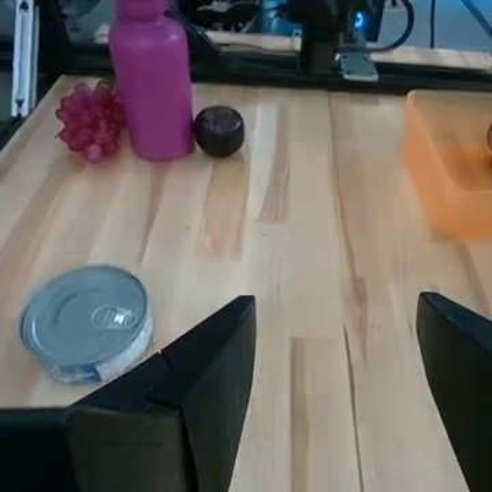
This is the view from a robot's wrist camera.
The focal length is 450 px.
For moving the bottle to the dark red round fruit at (219, 125), state the direction in the image: up or down.
Answer: down
Would the dark red round fruit at (219, 125) be narrow enough for fingers opened to 8.2 cm? True or false?
Answer: true
